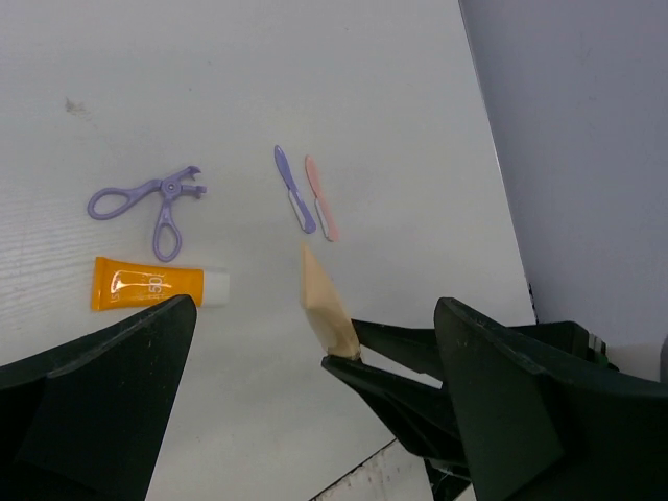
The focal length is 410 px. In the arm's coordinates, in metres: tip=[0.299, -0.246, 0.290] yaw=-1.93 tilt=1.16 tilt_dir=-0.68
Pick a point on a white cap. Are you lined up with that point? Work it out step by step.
White cap: at (216, 277)
Where the gripper would land if lowered vertically: (147, 315)
Offset right in the picture ≈ 0.060 m
Offset up in the picture ≈ 0.039 m
Picture right, in the arm's axes = (cos(yaw), sin(yaw)) = (cos(-1.93), sin(-1.93)) = (-0.352, -0.936)
Picture up, in the arm's axes = (-sin(yaw), cos(yaw)) = (0.936, -0.352)
Move = offset right × picture right + offset up × picture up = 0.060 × (-0.352, -0.936) + 0.039 × (0.936, -0.352) = (0.015, -0.070) m
Goal = tip + move = (0.299, -0.246) + (0.015, -0.070) = (0.314, -0.316) m
Distance to move = √(0.015² + (-0.070)²) = 0.072 m
Lined up (within 0.02 m)? 0.072 ≥ 0.02, so no
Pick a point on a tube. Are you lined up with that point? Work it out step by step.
Tube: at (121, 284)
Where the gripper would land if lowered vertically: (147, 315)
Offset right in the picture ≈ -0.025 m
Offset up in the picture ≈ 0.025 m
Picture right, in the arm's axes = (cos(yaw), sin(yaw)) = (cos(-1.93), sin(-1.93)) = (-0.352, -0.936)
Picture up, in the arm's axes = (-sin(yaw), cos(yaw)) = (0.936, -0.352)
Move = offset right × picture right + offset up × picture up = -0.025 × (-0.352, -0.936) + 0.025 × (0.936, -0.352) = (0.032, 0.015) m
Goal = tip + move = (0.299, -0.246) + (0.032, 0.015) = (0.331, -0.231) m
Distance to move = √(0.032² + 0.015²) = 0.035 m
Lined up (within 0.02 m)? 0.035 ≥ 0.02, so no
